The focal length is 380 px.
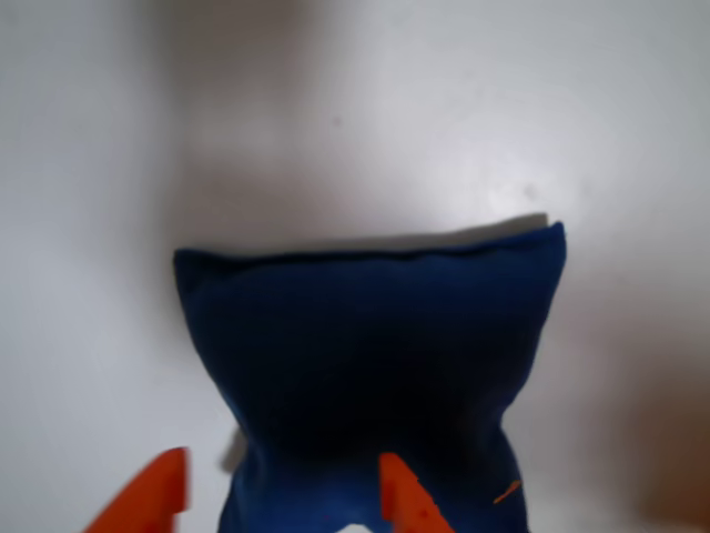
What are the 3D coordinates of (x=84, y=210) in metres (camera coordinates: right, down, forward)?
(-0.089, -0.020, 0.129)

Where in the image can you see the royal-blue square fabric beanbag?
[373,372]

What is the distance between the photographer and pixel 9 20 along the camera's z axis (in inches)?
4.22

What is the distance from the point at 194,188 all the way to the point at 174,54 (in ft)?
0.124

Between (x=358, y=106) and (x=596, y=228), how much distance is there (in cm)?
8.2

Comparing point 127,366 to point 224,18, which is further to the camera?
point 127,366

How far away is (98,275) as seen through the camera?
138mm

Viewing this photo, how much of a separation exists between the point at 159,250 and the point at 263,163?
1.91 inches

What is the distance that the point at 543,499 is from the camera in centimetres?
14.4

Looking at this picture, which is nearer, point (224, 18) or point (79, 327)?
point (224, 18)

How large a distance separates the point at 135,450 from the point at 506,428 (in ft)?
0.497

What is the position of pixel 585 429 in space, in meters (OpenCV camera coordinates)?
(0.080, 0.055, 0.134)

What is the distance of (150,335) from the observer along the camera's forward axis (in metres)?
0.147

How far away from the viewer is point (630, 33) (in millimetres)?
106

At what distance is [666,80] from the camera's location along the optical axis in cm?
10.9

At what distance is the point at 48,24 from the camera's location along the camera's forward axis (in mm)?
108

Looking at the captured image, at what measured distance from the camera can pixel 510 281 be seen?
117 mm
